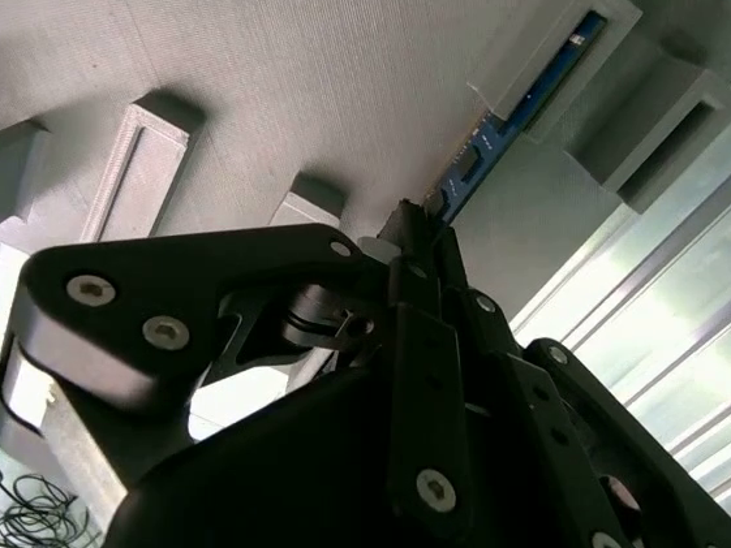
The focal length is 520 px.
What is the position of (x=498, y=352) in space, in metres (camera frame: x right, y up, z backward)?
(0.027, -0.016, -0.105)

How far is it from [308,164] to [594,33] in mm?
83

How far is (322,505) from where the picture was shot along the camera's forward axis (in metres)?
0.064

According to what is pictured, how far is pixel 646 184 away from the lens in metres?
0.127

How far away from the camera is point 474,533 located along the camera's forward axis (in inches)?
2.70

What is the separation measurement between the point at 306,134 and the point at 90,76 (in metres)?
0.061

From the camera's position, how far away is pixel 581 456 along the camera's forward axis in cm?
8.2

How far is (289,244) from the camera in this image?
0.111 meters

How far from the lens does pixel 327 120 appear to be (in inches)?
5.78

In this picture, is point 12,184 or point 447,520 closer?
point 447,520

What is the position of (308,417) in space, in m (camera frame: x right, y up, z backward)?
(-0.008, -0.021, -0.076)

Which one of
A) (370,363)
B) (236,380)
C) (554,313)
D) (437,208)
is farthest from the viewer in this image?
(236,380)

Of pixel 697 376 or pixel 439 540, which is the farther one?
pixel 697 376

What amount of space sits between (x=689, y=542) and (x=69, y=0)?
0.179 metres

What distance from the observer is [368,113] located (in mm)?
146

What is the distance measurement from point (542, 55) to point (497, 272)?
7.5 cm

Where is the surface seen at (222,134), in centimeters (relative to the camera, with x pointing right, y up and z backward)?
(-4.2, 4.0, -15.1)

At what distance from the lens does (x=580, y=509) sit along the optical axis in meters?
0.071

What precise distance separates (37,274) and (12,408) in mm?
22

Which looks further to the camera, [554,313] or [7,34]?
[554,313]

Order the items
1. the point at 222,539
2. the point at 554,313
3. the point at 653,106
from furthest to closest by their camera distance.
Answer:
the point at 554,313, the point at 653,106, the point at 222,539

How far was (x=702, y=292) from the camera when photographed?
0.586 ft

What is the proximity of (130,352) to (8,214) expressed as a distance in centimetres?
12.2
